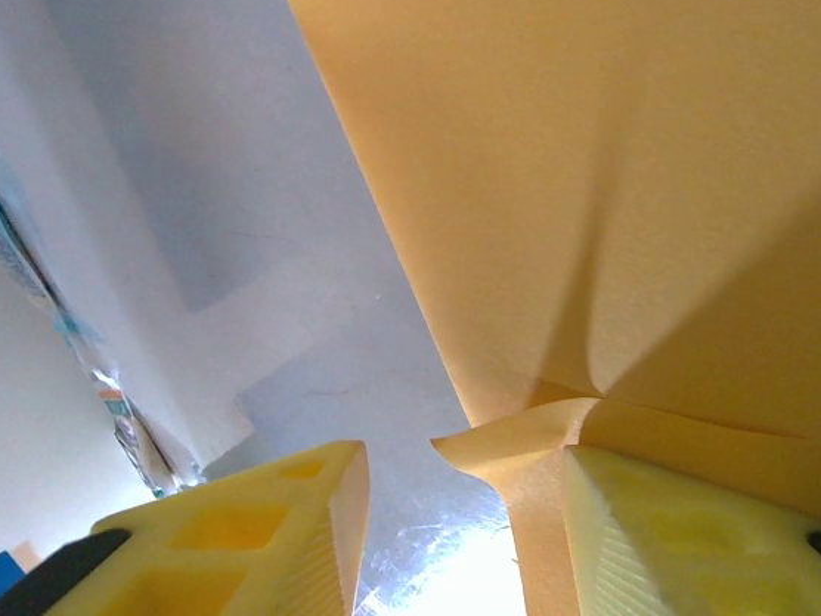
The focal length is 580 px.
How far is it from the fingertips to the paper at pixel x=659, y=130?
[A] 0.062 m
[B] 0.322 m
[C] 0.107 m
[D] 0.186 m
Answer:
A
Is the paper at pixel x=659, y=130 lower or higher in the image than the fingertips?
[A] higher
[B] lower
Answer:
A
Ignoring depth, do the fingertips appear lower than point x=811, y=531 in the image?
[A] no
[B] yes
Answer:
A
